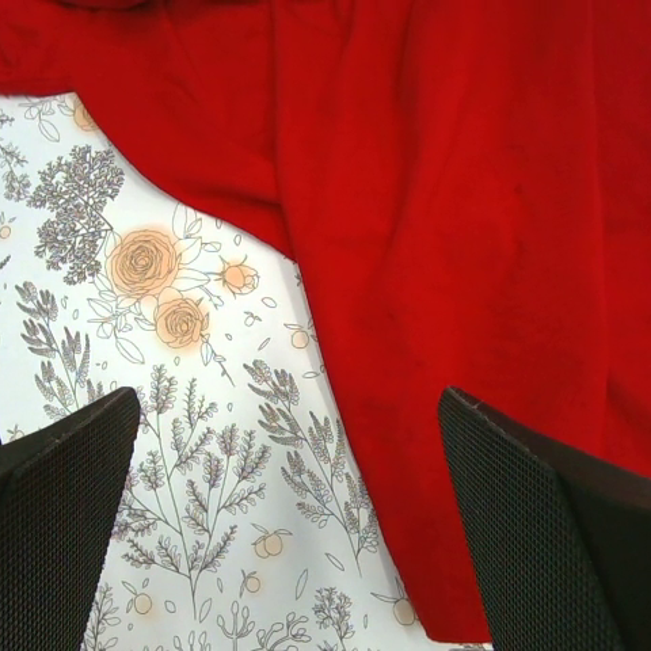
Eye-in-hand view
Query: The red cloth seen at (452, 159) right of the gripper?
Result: Yes
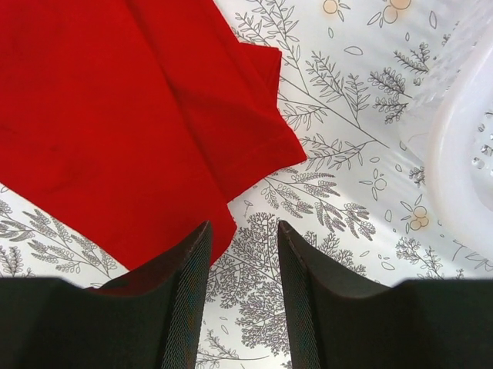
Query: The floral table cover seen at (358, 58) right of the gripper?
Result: Yes
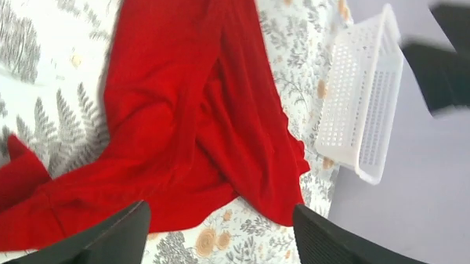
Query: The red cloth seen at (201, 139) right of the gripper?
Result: No
